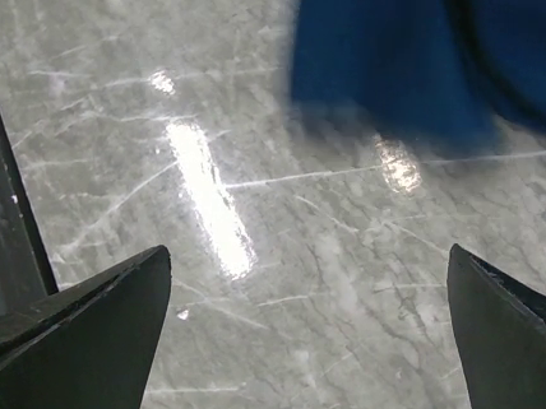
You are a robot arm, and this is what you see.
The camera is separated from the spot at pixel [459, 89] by 11.6 inches.
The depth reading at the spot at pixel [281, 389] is 11.8 inches.
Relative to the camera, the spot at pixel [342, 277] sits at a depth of 11.9 inches.
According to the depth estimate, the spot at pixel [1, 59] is 15.5 inches from the camera.
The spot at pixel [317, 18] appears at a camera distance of 12.4 inches.
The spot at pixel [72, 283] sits 13.6 inches from the camera.
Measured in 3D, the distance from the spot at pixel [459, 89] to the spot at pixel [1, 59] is 13.2 inches.
